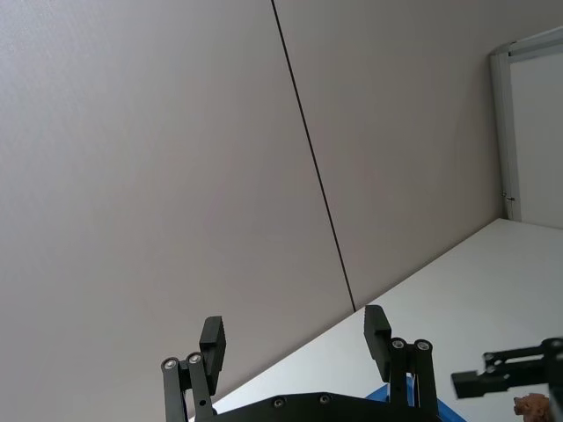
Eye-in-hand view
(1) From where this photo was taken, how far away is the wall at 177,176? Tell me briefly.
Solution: Somewhere near 45.2 centimetres.
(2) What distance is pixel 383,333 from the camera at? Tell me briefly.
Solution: The camera is 16.2 centimetres from pixel 383,333.
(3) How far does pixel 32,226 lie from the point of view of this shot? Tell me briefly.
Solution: 38.5 centimetres or so.
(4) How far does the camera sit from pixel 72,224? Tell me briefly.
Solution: I'd estimate 40.4 centimetres.
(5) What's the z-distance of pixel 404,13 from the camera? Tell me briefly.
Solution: Maybe 56.6 centimetres.
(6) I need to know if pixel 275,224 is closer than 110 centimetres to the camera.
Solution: yes
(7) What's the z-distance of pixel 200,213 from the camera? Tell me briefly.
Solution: 47.3 centimetres.
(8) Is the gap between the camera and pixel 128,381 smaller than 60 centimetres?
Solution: yes
